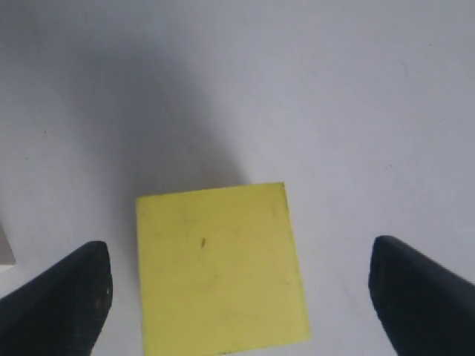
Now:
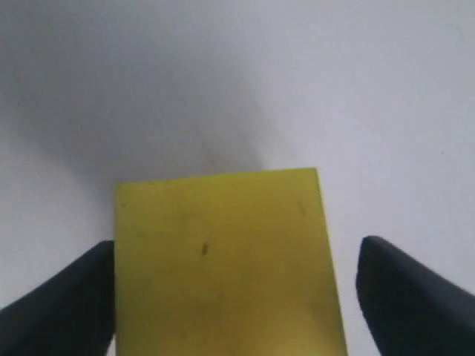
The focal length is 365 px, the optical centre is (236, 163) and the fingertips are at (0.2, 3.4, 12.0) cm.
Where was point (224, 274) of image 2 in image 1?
[217, 261]
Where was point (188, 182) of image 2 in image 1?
[189, 195]
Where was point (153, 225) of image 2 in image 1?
[165, 228]
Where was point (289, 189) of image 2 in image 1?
[263, 199]
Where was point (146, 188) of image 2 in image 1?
[158, 201]
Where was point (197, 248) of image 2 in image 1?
[197, 243]
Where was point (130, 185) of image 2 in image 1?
[146, 198]
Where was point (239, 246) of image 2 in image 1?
[228, 241]
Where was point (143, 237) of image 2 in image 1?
[158, 236]
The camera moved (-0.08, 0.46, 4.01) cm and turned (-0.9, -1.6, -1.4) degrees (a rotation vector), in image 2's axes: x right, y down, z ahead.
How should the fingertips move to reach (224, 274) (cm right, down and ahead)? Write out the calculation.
Same point in image 1: (217, 261)
Lens distortion: small
Corrected for the turn = (217, 261) rotated by (0.9, 1.6, 1.4) degrees = (225, 254)
Disparity in y = 254 − 274 = -20 px
Pixels from centre = 254 − 163 = 91 px
Depth = (focal length × move down − pixels from centre × move ahead) ÷ disparity = (365 × 0.46 − 91 × 4.01) ÷ (-20) = (167.9 − 364.91) ÷ (-20) = -197.01 ÷ (-20) = 9.9 cm
Right of the camera = (x − centre x) × depth ÷ focal length = (224 − 236) × 9.9 ÷ 365 = -0.3 cm
Down from the camera = (y − centre y) × depth ÷ focal length = (274 − 163) × 9.9 ÷ 365 = 3.0 cm
Offset = (right, down, depth) − fingertips = (-0.3, 3.0, 9.9) − (0.2, 3.4, 12.0) = (-0.5, -0.4, -2.1) cm
Between the fingers? maybe
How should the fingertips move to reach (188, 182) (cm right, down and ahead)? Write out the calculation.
Same point in image 1: (189, 195)
Lens distortion: small
Corrected for the turn = (189, 195) rotated by (0.9, 1.6, 1.4) degrees = (199, 188)
Disparity in x = 199 − 188 = 11 px
Pixels from centre = 199 − 236 = -37 px
Depth = (focal length × move right − pixels from centre × move ahead) ÷ disparity = (365 × (-0.08) − (-37) × 4.01) ÷ 11 = (-29.2 − (-148.37)) ÷ 11 = 119.17 ÷ 11 = 10.8 cm
Right of the camera = (x − centre x) × depth ÷ focal length = (188 − 236) × 10.8 ÷ 365 = -1.4 cm
Down from the camera = (y − centre y) × depth ÷ focal length = (182 − 163) × 10.8 ÷ 365 = 0.6 cm
Offset = (right, down, depth) − fingertips = (-1.4, 0.6, 10.8) − (0.2, 3.4, 12.0) = (-1.6, -2.8, -1.2) cm
Between the fingers? no
